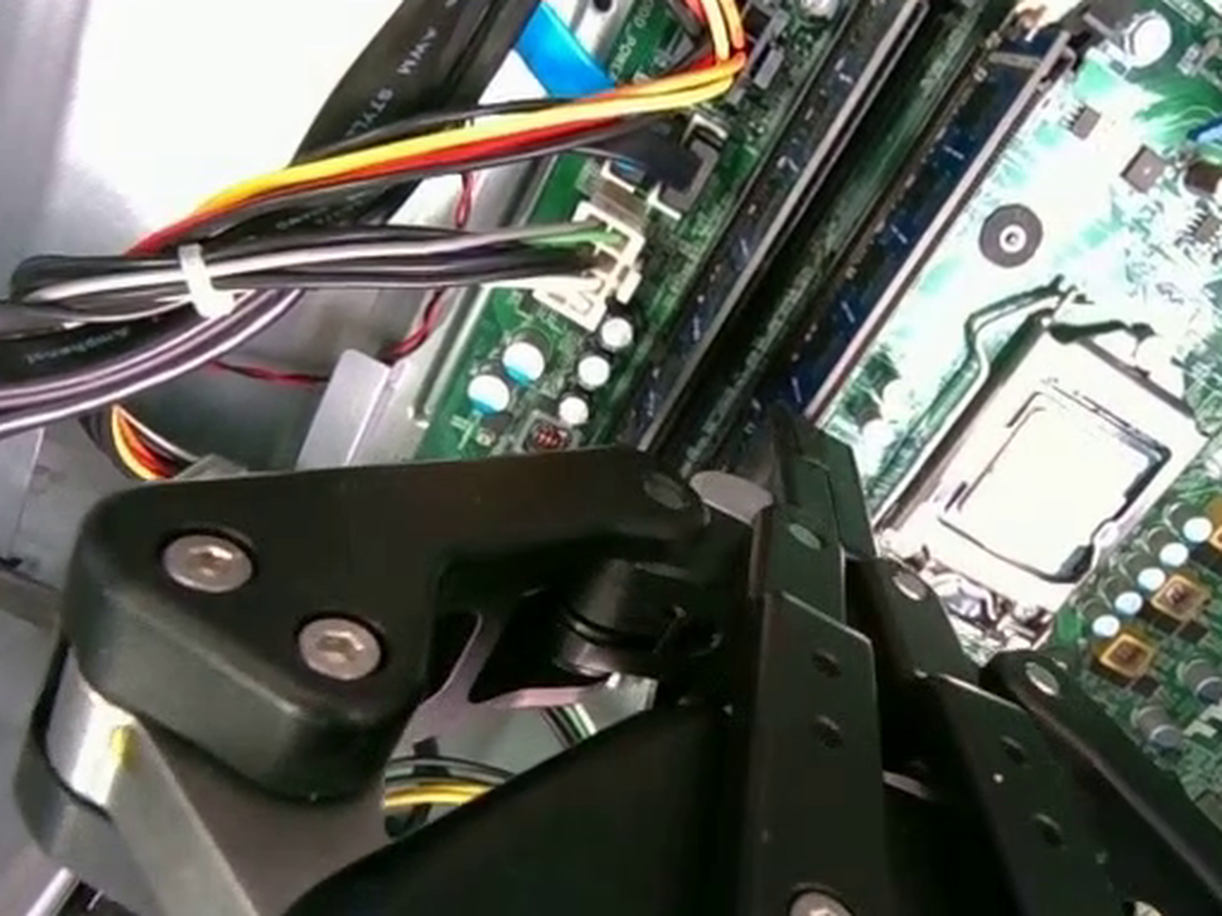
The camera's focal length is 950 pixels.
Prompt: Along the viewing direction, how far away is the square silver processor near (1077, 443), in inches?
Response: The depth is 7.7 inches.

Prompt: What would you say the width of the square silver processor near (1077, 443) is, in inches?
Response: Around 2.1 inches, I'd say.

